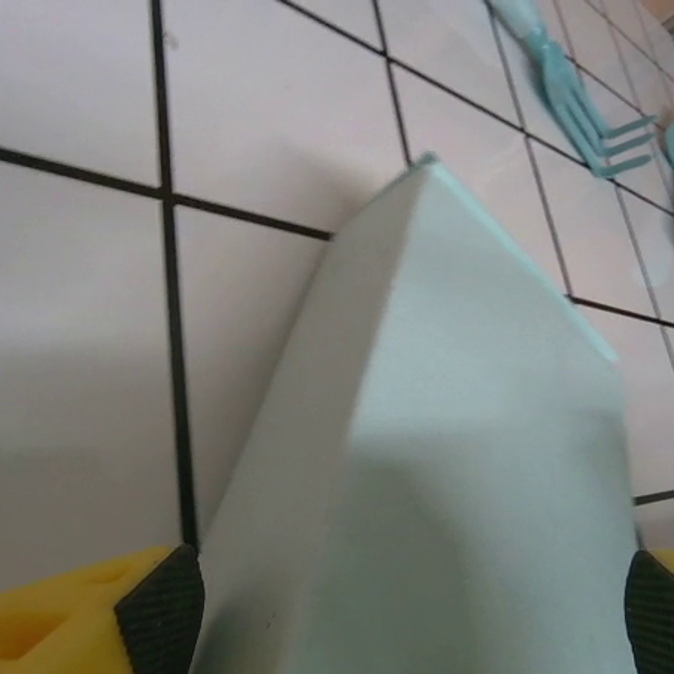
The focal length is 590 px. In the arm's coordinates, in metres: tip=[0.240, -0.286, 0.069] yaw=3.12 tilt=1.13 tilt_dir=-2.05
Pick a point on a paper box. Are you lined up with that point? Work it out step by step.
Paper box: pixel (454, 448)
Spot straight below the gripper: (373, 582)
Error right in the image ≈ 0.023 m
Error up in the image ≈ 0.031 m
Image right, in the arm's axes = (cos(yaw), sin(yaw)) = (cos(3.12), sin(3.12)) = (-1.000, 0.022)
Image up, in the arm's axes = (-sin(yaw), cos(yaw)) = (-0.022, -1.000)
Move = error right × image right + error up × image up = 0.023 × (-1.000, 0.022) + 0.031 × (-0.022, -1.000) = (-0.024, -0.030) m
Goal = tip + move = (0.240, -0.286) + (-0.024, -0.030) = (0.216, -0.316) m
Distance to move = √((-0.024)² + (-0.030)²) = 0.038 m
Lined up (within 0.02 m)? 0.038 ≥ 0.02, so no
